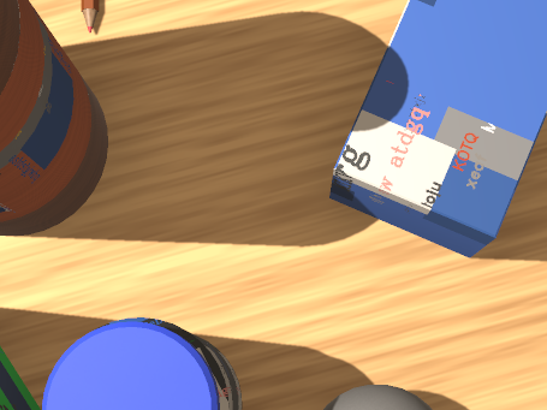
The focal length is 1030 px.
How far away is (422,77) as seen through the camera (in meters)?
0.423

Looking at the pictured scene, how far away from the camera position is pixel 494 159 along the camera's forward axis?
416 mm

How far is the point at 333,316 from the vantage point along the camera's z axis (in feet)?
1.549

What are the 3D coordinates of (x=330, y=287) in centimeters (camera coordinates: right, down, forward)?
(2.6, 3.8, 47.5)

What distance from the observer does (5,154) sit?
1.207ft

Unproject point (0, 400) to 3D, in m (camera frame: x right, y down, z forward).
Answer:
(-0.110, 0.079, 0.416)

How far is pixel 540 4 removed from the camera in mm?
427

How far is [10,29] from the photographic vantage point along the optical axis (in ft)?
1.070

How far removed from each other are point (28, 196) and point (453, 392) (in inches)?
8.12

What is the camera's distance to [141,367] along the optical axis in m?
0.358

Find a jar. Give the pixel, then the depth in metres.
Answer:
[140,409], 0.355 metres

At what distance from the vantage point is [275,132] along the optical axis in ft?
1.601

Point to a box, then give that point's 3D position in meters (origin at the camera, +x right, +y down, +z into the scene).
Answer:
(467, 84), at (0.079, -0.049, 0.422)
